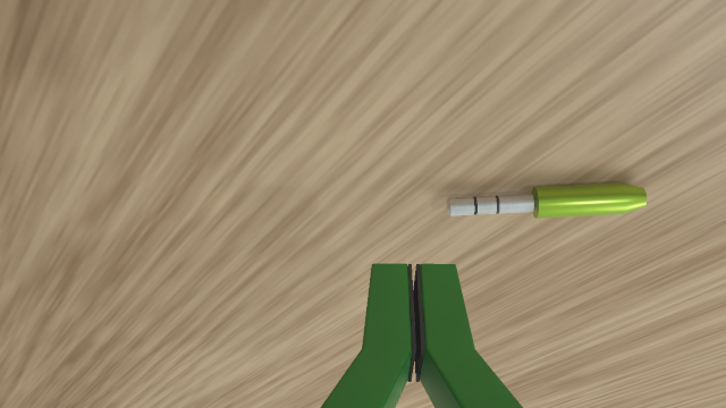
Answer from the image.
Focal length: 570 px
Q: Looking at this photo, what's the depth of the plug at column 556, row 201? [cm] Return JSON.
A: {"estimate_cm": 19.0}
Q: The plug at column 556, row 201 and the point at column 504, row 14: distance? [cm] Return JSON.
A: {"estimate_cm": 7.1}
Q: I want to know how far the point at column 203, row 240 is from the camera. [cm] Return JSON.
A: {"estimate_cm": 22.2}
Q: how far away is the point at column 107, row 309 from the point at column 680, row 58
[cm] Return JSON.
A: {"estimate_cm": 24.9}
